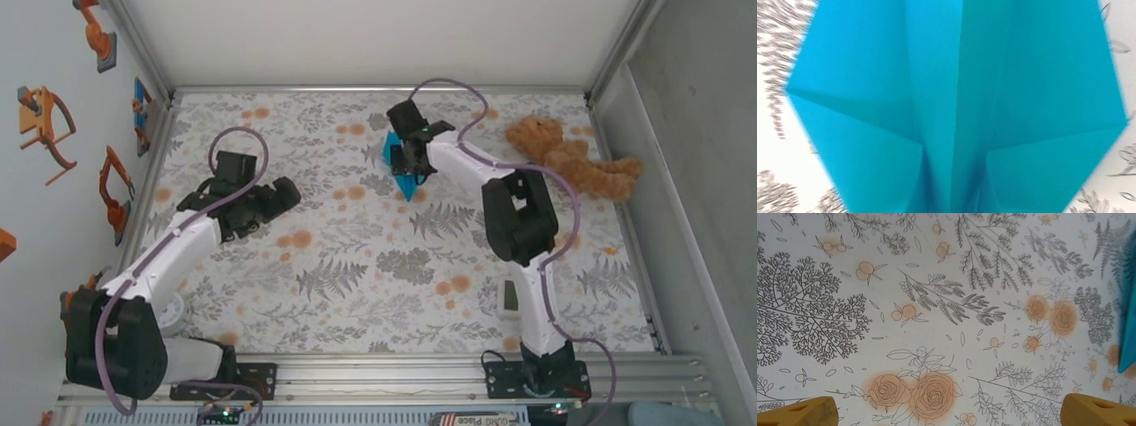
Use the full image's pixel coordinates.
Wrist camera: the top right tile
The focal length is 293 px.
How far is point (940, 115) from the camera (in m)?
0.109
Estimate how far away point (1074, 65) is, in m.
0.121
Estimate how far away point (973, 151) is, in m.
0.114
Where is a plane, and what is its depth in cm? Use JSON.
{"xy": [959, 76], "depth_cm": 10.3}
